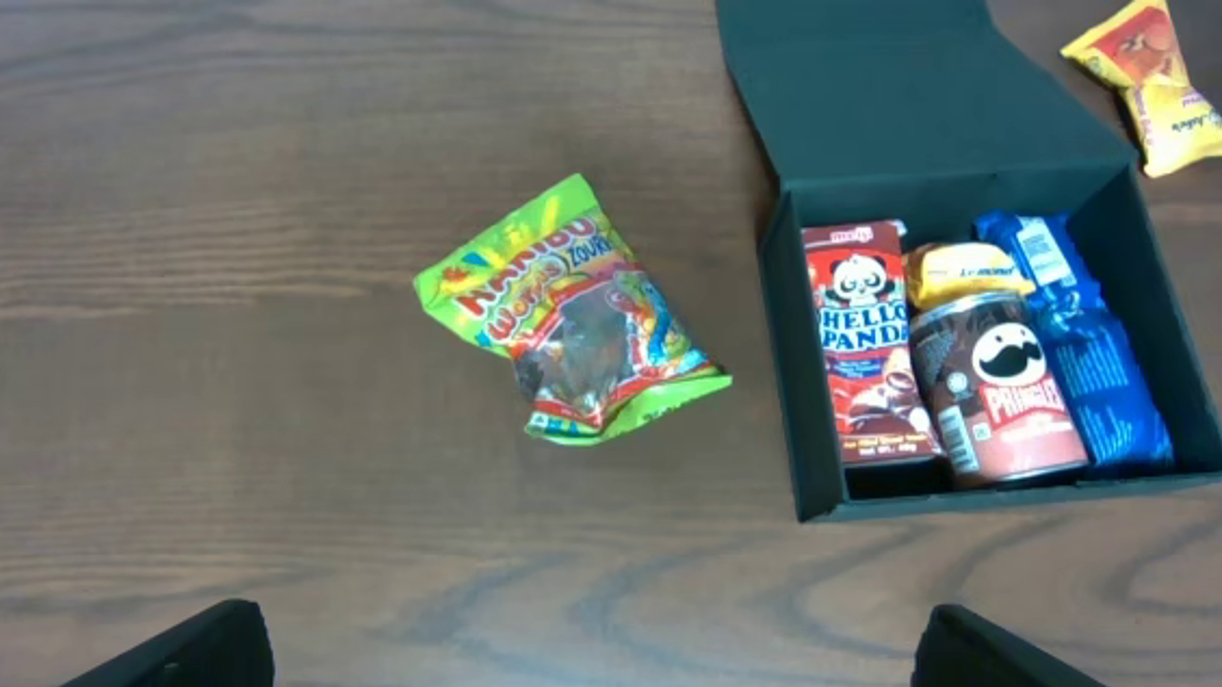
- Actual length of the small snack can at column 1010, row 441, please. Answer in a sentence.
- The real-world length of the small snack can at column 1010, row 441 comes to approximately 10.3 centimetres.
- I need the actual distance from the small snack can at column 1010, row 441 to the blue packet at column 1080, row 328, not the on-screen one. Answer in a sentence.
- Between the small snack can at column 1010, row 441 and the blue packet at column 1080, row 328, the distance is 9.1 centimetres.
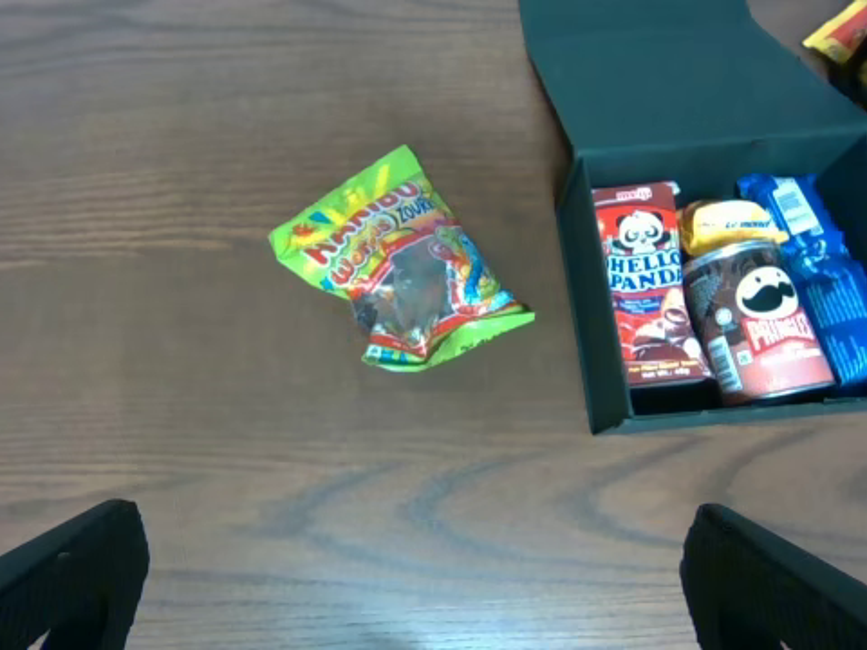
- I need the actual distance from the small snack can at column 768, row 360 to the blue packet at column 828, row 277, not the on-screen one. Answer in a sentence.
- Between the small snack can at column 768, row 360 and the blue packet at column 828, row 277, the distance is 8.5 centimetres.
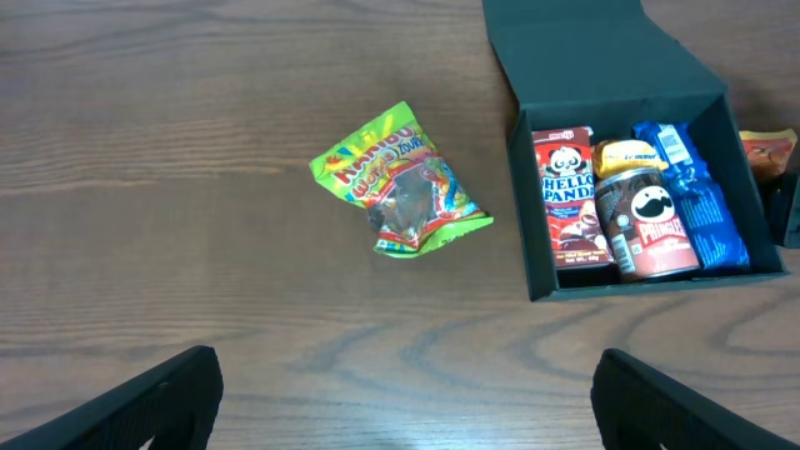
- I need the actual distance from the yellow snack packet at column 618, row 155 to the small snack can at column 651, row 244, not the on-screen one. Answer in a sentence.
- Between the yellow snack packet at column 618, row 155 and the small snack can at column 651, row 244, the distance is 9.5 centimetres.
